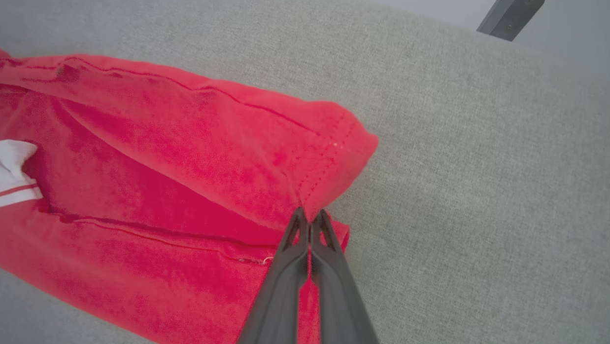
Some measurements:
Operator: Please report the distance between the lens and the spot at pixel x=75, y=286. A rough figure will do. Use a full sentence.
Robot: Along the camera's viewing axis, the spot at pixel x=75, y=286 is 176 mm out.
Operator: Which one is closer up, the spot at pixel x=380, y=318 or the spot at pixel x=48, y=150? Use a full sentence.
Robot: Depth-wise, of the spot at pixel x=380, y=318 and the spot at pixel x=48, y=150, the nearer is the spot at pixel x=380, y=318.
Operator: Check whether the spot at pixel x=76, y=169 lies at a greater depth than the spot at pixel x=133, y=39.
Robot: No
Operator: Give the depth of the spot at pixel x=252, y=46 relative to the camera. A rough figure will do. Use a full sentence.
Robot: Relative to the camera, the spot at pixel x=252, y=46 sits at a depth of 232 mm.
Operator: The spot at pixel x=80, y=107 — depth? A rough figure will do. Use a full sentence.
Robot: The spot at pixel x=80, y=107 is at a depth of 194 mm.
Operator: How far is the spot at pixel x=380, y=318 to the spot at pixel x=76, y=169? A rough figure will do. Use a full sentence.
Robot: The spot at pixel x=76, y=169 lies at a distance from the spot at pixel x=380, y=318 of about 272 mm.
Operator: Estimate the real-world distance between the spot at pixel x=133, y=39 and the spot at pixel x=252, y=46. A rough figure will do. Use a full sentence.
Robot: The distance from the spot at pixel x=133, y=39 to the spot at pixel x=252, y=46 is 131 mm.
